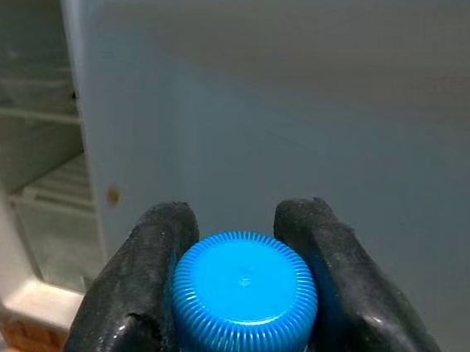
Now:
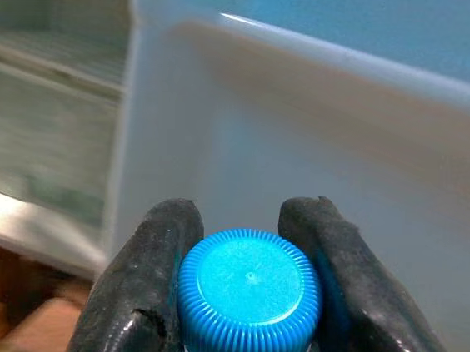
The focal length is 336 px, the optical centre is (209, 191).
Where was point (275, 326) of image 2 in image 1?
moved
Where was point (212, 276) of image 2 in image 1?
moved
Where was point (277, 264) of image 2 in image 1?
moved
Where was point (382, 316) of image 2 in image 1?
on the gripper
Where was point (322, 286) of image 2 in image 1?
on the gripper
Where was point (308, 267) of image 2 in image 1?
on the gripper
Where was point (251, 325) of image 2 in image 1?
moved
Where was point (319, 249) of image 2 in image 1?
on the gripper
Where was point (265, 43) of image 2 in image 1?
hidden
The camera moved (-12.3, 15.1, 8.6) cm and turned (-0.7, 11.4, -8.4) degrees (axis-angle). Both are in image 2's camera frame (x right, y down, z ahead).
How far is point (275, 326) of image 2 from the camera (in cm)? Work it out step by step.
Match in image 1: it moved, so can't triangulate
Depth: about 6.2 cm
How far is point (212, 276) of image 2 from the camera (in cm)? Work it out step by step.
Match in image 1: it moved, so can't triangulate
Depth: about 6.9 cm
